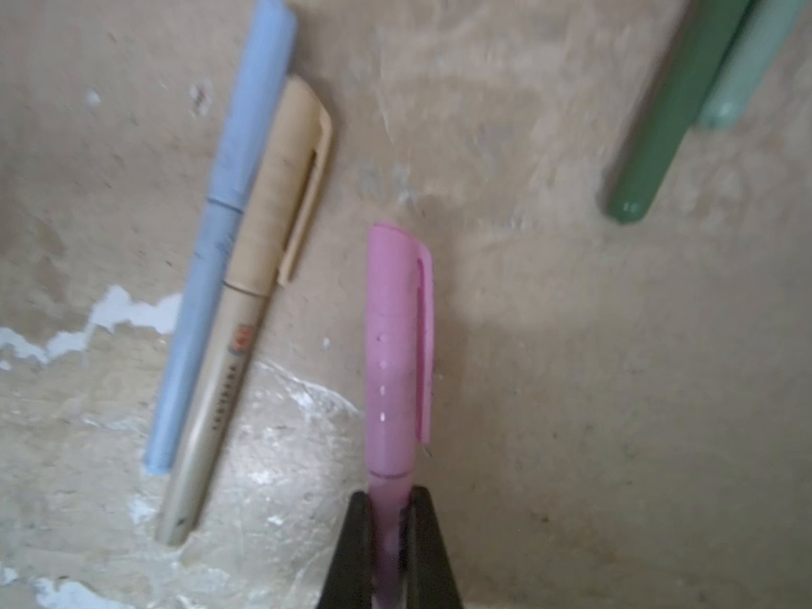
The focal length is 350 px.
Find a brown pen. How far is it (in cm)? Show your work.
Position in the image: (288, 180)
Edges: (174, 545), (315, 96)
Size in the image = sqrt((315 - 174)**2 + (545 - 96)**2) = 471 px
Actual size ~ 13.3 cm
Depth = focal length * actual size / size in the image = 350 * 13.3 / 471 = 9.9 cm
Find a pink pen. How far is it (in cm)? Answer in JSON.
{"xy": [400, 265], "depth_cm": 8.8}
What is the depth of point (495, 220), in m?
0.11
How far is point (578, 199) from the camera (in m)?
0.10
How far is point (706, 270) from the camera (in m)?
0.10
